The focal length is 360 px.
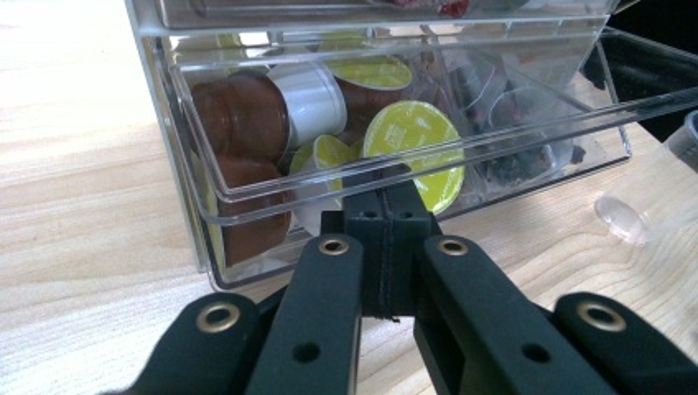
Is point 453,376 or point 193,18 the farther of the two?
point 193,18

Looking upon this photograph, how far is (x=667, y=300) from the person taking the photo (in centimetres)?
26.8

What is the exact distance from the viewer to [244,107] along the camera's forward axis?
0.522 feet

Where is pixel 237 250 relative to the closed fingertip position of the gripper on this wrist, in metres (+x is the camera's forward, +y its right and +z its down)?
(0.019, -0.050, 0.017)

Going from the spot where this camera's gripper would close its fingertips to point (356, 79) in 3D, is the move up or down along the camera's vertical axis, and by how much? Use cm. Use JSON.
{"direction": "up", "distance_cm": 6.0}

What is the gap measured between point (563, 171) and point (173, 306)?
230 millimetres

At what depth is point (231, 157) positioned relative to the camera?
0.487ft

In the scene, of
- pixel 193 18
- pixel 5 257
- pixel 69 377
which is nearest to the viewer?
pixel 193 18

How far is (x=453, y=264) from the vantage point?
72mm

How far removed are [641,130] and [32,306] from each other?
546 mm

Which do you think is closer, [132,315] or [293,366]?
[293,366]

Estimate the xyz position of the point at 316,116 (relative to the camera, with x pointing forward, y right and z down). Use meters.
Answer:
(0.180, -0.016, -0.041)

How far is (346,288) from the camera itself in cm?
6.5

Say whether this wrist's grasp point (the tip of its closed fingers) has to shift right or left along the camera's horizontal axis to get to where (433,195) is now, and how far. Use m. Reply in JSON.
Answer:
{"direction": "right", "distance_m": 0.029}

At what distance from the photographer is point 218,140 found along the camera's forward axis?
15.3 centimetres

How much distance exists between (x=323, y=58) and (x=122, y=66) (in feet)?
0.640

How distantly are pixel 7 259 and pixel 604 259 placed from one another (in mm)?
389

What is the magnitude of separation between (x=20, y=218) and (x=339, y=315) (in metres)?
0.229

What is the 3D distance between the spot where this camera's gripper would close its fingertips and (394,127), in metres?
0.060

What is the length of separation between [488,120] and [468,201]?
89mm

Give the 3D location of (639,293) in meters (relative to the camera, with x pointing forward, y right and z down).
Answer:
(0.265, 0.217, 0.072)

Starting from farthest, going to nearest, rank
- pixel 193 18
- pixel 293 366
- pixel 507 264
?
pixel 507 264 → pixel 193 18 → pixel 293 366

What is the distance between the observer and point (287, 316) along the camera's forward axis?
5.8 cm

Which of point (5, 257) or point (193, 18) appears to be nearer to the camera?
point (193, 18)

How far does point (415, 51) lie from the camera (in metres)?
0.198

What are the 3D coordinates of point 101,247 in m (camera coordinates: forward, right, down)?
(0.198, -0.138, 0.028)

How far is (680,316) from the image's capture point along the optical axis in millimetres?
262
